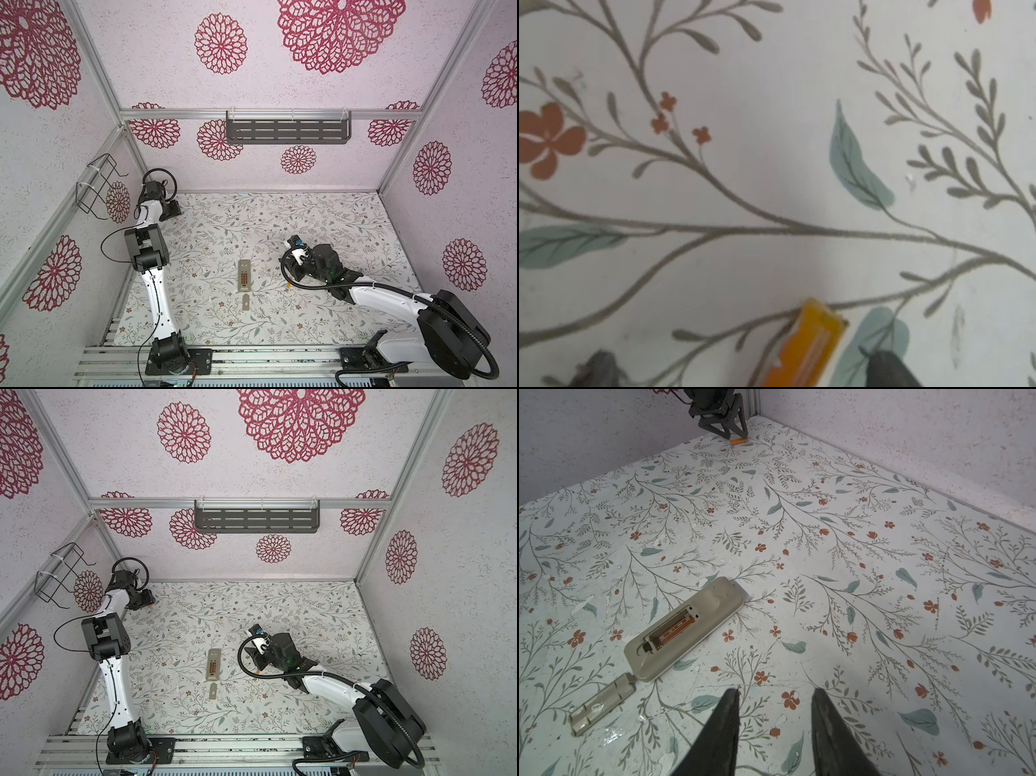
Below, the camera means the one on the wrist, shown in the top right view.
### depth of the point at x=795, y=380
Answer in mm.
Approx. 107 mm.

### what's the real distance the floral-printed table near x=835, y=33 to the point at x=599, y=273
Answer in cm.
Approx. 7.9 cm.

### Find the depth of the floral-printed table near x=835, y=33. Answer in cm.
Approx. 11.4 cm.

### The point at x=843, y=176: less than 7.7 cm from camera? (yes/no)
No.

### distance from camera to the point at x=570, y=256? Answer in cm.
Approx. 9.9 cm.

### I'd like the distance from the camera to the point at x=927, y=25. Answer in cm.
Approx. 12.1 cm.

